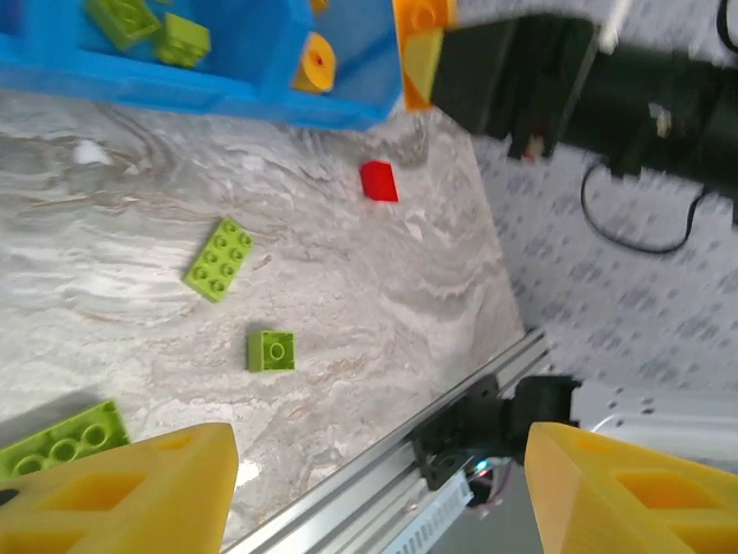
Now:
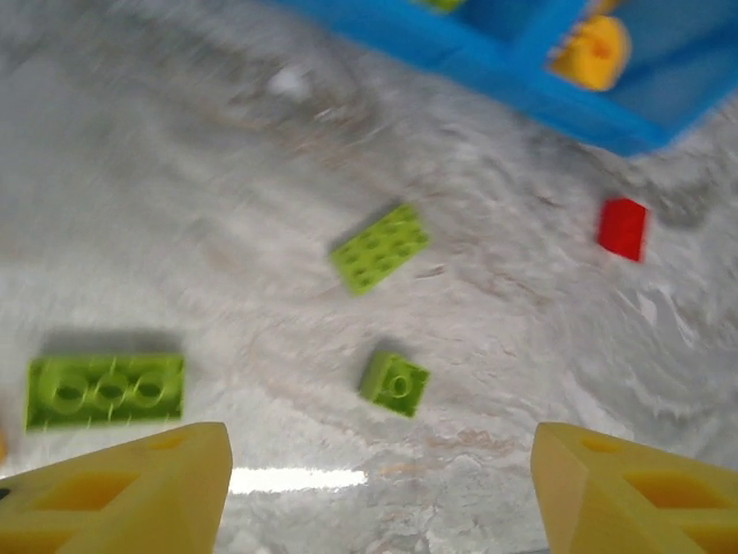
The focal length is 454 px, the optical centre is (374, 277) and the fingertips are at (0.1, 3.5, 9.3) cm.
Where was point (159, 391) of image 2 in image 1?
[104, 432]
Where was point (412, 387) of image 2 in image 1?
[285, 348]
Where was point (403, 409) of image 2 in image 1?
[285, 366]
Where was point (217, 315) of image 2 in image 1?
[115, 361]
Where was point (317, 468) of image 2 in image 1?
[242, 437]
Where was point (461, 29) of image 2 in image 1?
[220, 78]
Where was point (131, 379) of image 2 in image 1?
[74, 436]
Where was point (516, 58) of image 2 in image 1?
[267, 90]
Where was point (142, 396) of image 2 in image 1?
[91, 443]
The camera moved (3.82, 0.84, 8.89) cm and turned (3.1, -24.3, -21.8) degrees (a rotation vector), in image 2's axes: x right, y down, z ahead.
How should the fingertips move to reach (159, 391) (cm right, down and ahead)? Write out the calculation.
Same point in image 1: (104, 432)
Lens distortion: small
Corrected for the turn = (104, 432) rotated by (-3.1, 24.3, 21.8) degrees = (282, 370)
Parallax in x = 282 - 159 = 123 px
Pixels from centre = 282 - 374 = -92 px
Depth = (focal length × move right - pixels from centre × move ahead) / parallax = (454 × 3.82 - (-92) × 8.89) / 123 = (1734.28 - (-817.88)) / 123 = 2552.16 / 123 = 20.7 cm
Right of the camera = (x - centre x) × depth / focal length = (159 - 374) × 20.7 / 454 = -9.8 cm
Down from the camera = (y - centre y) × depth / focal length = (391 - 277) × 20.7 / 454 = 5.2 cm
Offset = (right, down, depth) - fingertips = (-9.8, 5.2, 20.7) - (0.1, 3.5, 9.3) = (-9.9, 1.7, 11.4) cm
If I closed now, would that point be between the fingertips? no
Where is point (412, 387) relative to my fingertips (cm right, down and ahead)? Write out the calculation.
Same point in image 1: (285, 348)
Lens distortion: small
Corrected for the turn = (285, 348) rotated by (-3.1, 24.3, 21.8) degrees = (451, 371)
Parallax in x = 451 - 412 = 39 px
Pixels from centre = 451 - 374 = 77 px
Depth = (focal length × move right - pixels from centre × move ahead) / parallax = (454 × 3.82 - 77 × 8.89) / 39 = (1734.28 - 684.53) / 39 = 1049.75 / 39 = 26.9 cm
Right of the camera = (x - centre x) × depth / focal length = (412 - 374) × 26.9 / 454 = 2.3 cm
Down from the camera = (y - centre y) × depth / focal length = (387 - 277) × 26.9 / 454 = 6.5 cm
Offset = (right, down, depth) - fingertips = (2.3, 6.5, 26.9) - (0.1, 3.5, 9.3) = (2.2, 3.0, 17.6) cm
If I closed now, would that point be between the fingertips? no
